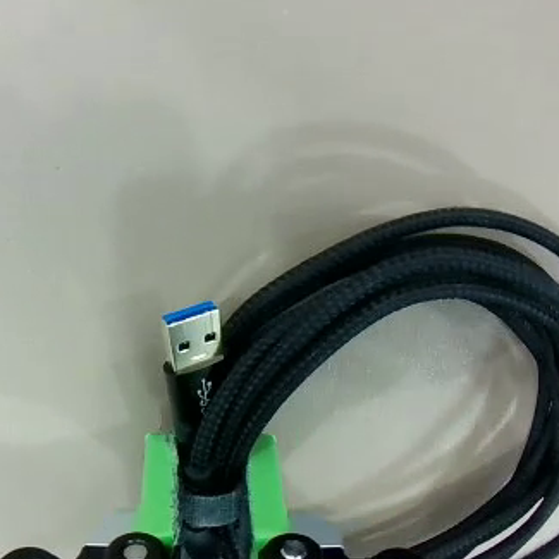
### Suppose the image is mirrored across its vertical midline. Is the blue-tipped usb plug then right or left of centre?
right

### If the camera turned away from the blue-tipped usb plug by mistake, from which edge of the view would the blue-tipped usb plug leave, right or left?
left

